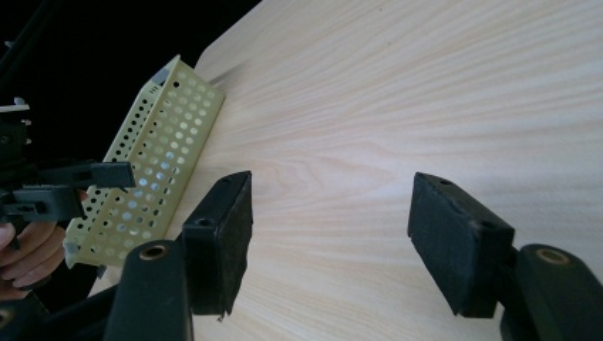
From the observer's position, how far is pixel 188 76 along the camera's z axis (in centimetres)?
42.2

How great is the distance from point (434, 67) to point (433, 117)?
0.124 ft

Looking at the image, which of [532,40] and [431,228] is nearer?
[431,228]

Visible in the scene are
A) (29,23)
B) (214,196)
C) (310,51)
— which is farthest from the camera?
(29,23)

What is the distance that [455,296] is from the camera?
0.08 metres

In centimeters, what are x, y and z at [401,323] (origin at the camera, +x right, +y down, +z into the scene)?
(4.7, 7.1, 14.3)

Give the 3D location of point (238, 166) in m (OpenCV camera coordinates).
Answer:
(-0.068, -0.004, 0.334)

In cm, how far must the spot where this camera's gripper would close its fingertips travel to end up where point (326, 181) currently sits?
11.0

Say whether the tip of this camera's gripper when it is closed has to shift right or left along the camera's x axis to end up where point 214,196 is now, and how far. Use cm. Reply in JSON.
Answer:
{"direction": "left", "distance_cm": 3.2}

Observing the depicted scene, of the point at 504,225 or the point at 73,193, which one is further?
the point at 73,193

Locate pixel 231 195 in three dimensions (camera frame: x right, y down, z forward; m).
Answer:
(-0.019, 0.007, 0.083)

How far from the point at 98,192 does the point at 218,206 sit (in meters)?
0.55

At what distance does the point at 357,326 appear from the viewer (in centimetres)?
15.8

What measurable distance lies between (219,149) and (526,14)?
1.071ft

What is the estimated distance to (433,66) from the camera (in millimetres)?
194

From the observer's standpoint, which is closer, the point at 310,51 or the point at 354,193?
the point at 354,193

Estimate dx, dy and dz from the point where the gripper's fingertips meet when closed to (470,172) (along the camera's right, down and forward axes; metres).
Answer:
(0.073, -0.005, 0.037)

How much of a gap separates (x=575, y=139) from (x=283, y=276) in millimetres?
174

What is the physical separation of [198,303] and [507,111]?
0.517 feet

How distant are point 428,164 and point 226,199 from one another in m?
0.12

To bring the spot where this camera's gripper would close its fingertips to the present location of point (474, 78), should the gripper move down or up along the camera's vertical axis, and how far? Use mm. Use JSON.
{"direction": "up", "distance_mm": 57}

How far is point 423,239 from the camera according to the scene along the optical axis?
94 mm

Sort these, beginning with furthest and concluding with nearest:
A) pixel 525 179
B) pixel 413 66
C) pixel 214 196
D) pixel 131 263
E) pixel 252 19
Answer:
pixel 252 19
pixel 413 66
pixel 525 179
pixel 214 196
pixel 131 263

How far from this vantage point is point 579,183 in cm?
11.7

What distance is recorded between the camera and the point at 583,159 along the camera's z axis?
0.392 feet

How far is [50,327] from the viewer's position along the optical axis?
0.189 feet

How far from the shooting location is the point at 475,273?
0.07 m
